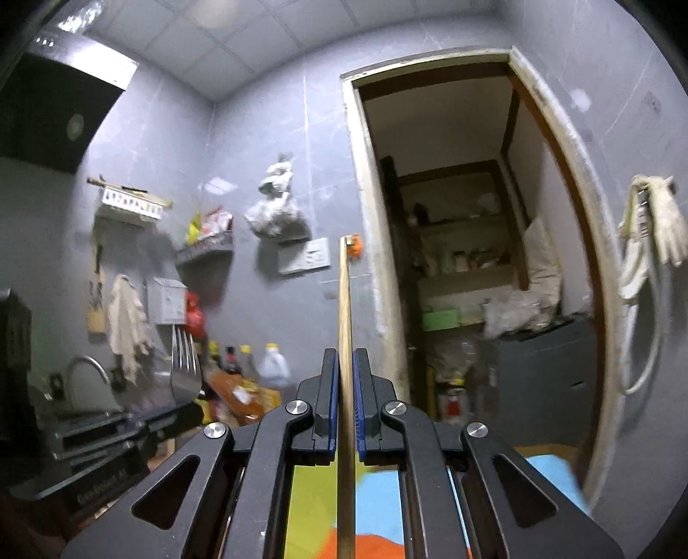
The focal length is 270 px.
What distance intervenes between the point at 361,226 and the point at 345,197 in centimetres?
10.8

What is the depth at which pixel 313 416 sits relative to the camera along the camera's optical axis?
78 millimetres

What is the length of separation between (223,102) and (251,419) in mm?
1528

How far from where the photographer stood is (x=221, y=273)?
0.933 metres

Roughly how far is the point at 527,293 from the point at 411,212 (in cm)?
119.6

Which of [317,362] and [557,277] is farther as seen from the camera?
[557,277]

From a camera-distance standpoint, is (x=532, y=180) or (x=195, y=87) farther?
(x=532, y=180)

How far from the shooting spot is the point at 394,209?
1.517 metres

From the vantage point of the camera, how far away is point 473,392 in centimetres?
138.6

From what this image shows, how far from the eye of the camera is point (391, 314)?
2.332 feet

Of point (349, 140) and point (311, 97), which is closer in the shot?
point (349, 140)

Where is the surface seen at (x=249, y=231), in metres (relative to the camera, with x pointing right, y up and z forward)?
(-0.330, 0.199, 0.894)

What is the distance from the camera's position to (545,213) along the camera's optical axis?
1101 mm

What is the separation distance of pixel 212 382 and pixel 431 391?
1338 mm

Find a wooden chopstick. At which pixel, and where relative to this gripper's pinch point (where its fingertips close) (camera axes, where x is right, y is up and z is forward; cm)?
[345, 336], offset (0.1, 1.3, -0.3)

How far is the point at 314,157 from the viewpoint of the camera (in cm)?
81.5

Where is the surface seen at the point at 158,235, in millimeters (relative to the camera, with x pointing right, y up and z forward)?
(-707, 200, 829)

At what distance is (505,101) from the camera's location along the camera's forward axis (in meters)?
1.038
